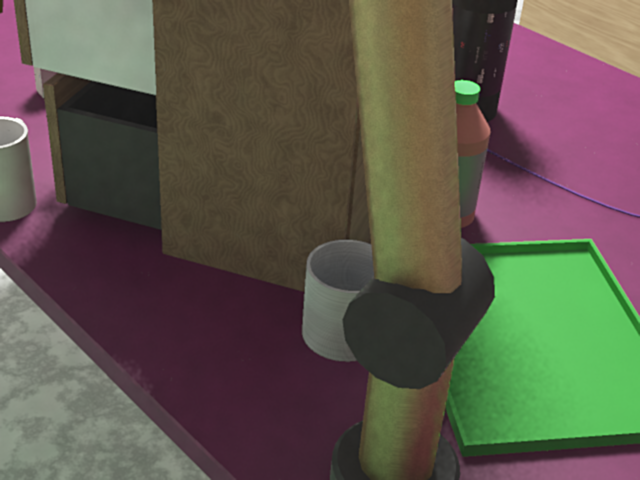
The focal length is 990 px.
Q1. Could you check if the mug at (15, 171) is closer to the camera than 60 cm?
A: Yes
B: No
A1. B: No

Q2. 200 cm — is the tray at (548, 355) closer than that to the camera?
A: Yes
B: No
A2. A: Yes

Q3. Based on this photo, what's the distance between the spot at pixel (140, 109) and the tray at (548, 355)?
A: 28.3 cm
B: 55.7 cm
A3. B: 55.7 cm

